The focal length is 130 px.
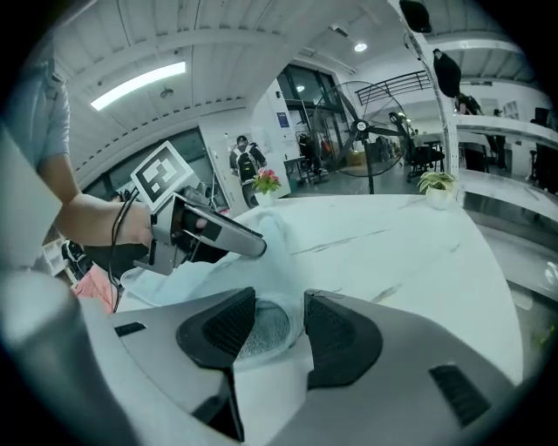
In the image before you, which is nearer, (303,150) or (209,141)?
(209,141)

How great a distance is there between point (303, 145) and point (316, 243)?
3.95 meters

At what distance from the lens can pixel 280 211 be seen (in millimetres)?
451

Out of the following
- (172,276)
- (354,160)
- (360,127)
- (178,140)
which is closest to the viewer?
(172,276)

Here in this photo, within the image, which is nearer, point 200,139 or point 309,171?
point 200,139

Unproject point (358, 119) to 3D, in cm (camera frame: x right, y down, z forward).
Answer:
(59.4, -79.5, 74.5)

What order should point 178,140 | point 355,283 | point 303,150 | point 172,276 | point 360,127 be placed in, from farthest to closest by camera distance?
point 303,150, point 178,140, point 360,127, point 172,276, point 355,283

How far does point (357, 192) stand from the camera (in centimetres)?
181.7

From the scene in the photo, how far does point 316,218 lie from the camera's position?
0.32 m

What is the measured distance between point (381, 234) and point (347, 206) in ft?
0.52

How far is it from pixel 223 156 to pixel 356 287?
9.293 feet

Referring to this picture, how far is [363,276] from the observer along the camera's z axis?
0.440ft

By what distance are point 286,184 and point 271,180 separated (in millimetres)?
2661

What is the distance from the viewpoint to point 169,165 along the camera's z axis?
0.12 m

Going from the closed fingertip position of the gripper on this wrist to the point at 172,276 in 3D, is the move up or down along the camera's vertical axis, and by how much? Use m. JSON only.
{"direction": "down", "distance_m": 0.070}

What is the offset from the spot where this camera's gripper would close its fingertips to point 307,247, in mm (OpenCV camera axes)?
(54, -15, 113)

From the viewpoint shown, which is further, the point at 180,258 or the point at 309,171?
the point at 309,171

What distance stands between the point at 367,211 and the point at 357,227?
7.9cm

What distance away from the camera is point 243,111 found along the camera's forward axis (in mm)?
2550

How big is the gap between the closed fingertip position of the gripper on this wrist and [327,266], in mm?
95

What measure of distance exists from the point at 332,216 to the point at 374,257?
0.527ft

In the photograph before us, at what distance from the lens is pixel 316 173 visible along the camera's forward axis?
150.76 inches

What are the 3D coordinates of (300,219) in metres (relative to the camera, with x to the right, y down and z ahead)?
(0.054, -0.016, 0.340)

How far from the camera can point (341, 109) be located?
4235mm

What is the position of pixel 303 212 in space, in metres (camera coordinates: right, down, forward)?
(0.070, -0.038, 0.377)

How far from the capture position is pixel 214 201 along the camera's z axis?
294.9 cm

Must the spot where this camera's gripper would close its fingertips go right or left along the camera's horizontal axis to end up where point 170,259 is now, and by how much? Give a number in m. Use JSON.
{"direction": "left", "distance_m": 0.131}
